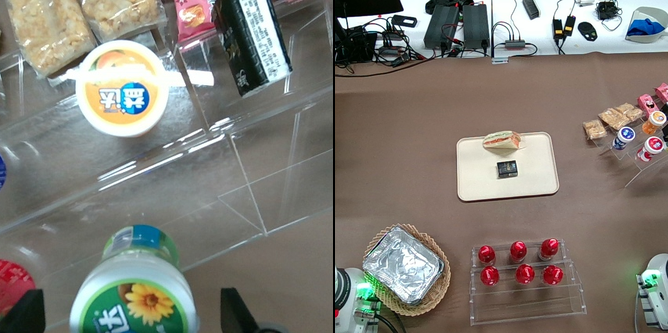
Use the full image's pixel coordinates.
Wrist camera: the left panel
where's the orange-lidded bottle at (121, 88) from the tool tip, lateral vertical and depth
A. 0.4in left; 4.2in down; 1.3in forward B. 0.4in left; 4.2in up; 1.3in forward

B

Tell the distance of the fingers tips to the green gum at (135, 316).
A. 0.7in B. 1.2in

B

